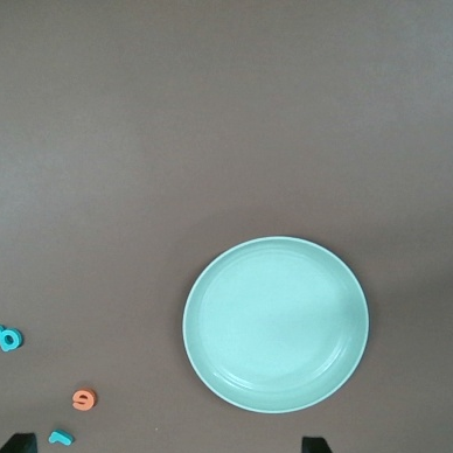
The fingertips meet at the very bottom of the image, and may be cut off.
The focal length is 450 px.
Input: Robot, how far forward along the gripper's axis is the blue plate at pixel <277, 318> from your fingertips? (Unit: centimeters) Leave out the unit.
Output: 34.1
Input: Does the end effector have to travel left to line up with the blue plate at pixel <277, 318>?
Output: No
